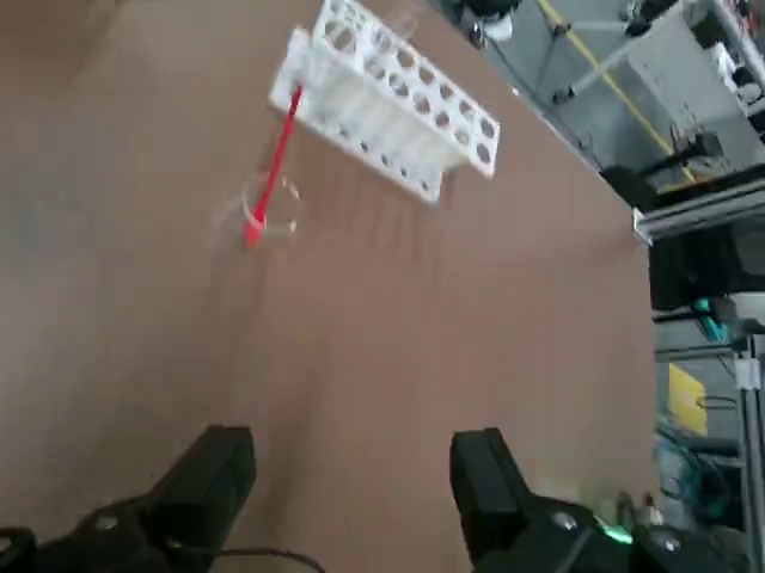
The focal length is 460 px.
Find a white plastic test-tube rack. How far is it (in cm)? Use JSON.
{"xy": [378, 100], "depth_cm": 42.4}
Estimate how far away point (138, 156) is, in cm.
36.6
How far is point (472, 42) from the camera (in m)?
2.01
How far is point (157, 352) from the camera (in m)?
0.35
